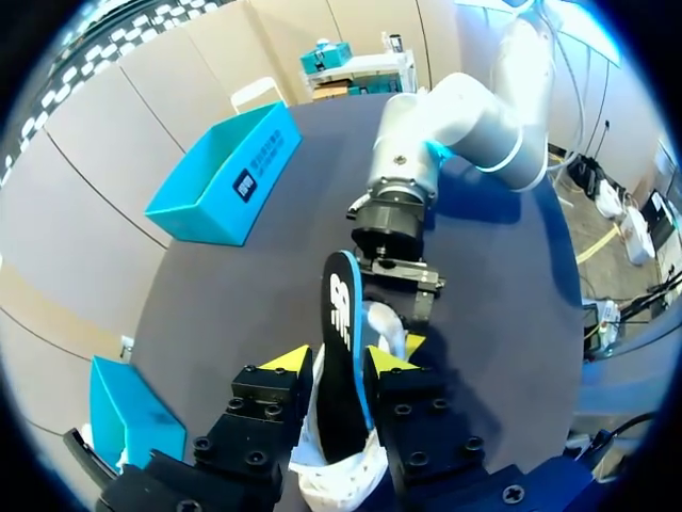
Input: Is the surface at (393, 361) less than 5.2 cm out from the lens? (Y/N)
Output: N
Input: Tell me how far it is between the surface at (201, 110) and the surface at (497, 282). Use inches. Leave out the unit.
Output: 95.4
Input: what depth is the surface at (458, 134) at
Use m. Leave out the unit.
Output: 0.187
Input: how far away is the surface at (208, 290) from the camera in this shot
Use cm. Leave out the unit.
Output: 40.6
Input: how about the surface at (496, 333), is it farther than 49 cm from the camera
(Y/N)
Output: N
